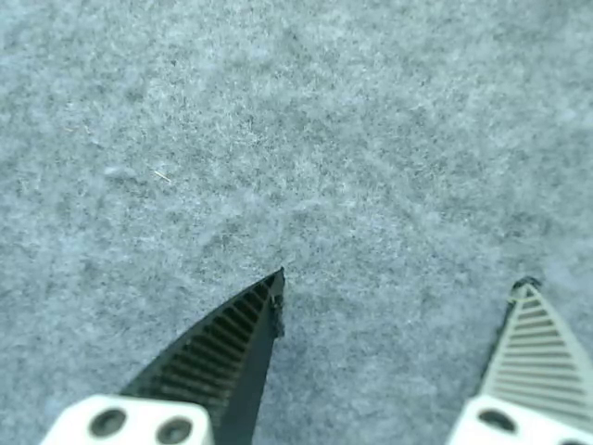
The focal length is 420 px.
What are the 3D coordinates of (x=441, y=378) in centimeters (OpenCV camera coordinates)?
(4.5, 4.8, 12.9)

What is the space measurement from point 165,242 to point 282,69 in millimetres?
69

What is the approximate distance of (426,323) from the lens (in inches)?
5.13

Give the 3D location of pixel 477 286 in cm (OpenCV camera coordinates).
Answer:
(5.6, 2.0, 12.9)

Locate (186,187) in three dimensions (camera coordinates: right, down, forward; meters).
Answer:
(-0.036, -0.012, 0.140)

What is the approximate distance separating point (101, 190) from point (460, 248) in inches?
4.71

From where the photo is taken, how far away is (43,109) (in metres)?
0.147

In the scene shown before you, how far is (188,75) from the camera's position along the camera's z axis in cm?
14.2

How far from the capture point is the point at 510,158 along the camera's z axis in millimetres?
130

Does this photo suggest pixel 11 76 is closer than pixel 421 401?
No

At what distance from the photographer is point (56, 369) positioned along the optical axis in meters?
0.141

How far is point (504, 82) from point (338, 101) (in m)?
0.052

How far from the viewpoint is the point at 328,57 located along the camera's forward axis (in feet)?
0.451

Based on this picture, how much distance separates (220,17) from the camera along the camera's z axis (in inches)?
5.60

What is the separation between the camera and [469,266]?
0.130 meters

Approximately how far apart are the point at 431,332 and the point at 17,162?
0.496 feet

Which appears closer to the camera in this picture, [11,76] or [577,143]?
[577,143]

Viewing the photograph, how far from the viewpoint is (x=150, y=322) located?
0.457 feet

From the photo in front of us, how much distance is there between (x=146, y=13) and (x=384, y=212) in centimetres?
10.6

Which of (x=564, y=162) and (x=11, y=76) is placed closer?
(x=564, y=162)

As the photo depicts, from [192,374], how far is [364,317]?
62mm
